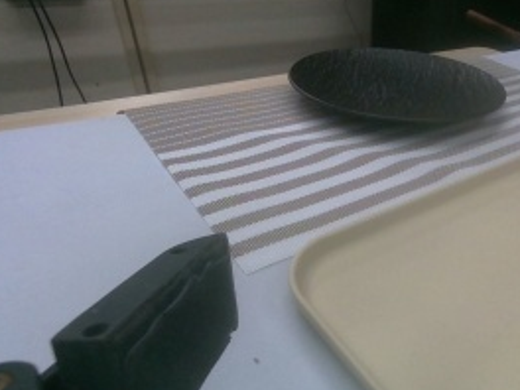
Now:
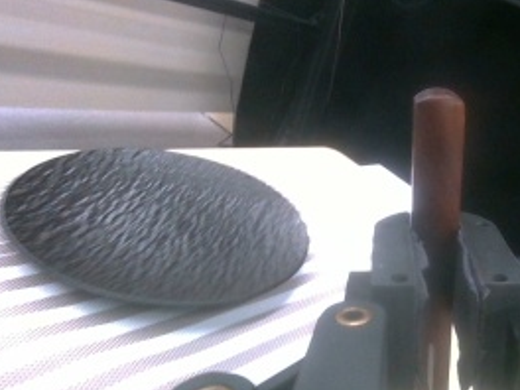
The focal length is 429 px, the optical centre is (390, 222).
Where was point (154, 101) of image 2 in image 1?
hidden
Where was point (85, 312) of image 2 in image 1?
[364, 139]
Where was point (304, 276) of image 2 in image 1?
[505, 116]
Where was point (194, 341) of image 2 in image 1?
[444, 150]
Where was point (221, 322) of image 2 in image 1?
[457, 140]
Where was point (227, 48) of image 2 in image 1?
[352, 6]
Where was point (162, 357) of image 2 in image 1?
[427, 158]
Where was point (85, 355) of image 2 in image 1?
[378, 157]
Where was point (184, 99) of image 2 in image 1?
hidden
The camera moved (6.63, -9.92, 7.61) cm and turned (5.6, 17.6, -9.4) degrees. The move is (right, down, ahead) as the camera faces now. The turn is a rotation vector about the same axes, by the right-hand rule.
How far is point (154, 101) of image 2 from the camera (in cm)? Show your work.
Match in image 1: hidden, so can't triangulate
Estimated depth ≈ 146.3 cm
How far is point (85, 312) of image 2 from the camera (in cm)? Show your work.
Match in image 1: (364, 139)
Lens distortion: small
Corrected for the turn = (364, 139) rotated by (-5.6, -17.6, 9.4) degrees = (238, 164)
Disparity in x = 238 − 85 = 153 px
Pixels from centre = 238 − 390 = -152 px
Depth = (focal length × move right − pixels from centre × move ahead) ÷ disparity = (429 × 6.63 − (-152) × 7.61) ÷ 153 = (2844.27 − (-1156.72)) ÷ 153 = 4000.99 ÷ 153 = 26.2 cm
